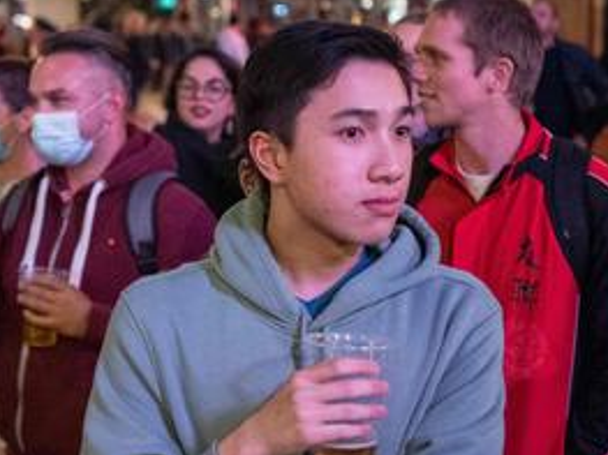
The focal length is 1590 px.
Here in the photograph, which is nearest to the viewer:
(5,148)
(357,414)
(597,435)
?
(357,414)

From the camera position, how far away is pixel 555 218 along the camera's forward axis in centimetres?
372

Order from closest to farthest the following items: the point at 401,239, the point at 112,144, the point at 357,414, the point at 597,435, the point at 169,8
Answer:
the point at 357,414, the point at 401,239, the point at 597,435, the point at 112,144, the point at 169,8

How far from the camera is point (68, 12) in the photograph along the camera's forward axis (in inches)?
1942

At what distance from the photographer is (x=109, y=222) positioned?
13.9 ft

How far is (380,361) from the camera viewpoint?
243 cm

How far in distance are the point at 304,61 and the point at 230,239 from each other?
12.4 inches

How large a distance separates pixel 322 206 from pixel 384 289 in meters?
0.16

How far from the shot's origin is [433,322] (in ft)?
8.41

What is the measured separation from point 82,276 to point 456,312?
1.81 m

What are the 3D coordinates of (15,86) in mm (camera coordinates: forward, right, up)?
(5479, -1003, 492)

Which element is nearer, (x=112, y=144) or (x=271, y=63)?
(x=271, y=63)

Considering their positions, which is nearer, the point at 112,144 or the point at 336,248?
the point at 336,248

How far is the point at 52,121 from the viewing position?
425 cm

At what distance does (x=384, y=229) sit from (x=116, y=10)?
1639 inches

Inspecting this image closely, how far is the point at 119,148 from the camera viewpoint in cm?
439

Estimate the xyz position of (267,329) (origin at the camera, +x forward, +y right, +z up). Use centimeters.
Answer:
(253, -6, -16)

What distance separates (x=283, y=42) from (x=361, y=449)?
0.71 m

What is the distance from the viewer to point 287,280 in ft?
8.67

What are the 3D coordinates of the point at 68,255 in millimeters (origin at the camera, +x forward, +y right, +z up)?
(4231, -630, -74)

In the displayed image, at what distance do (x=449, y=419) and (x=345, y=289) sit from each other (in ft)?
0.84

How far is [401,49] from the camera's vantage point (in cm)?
262
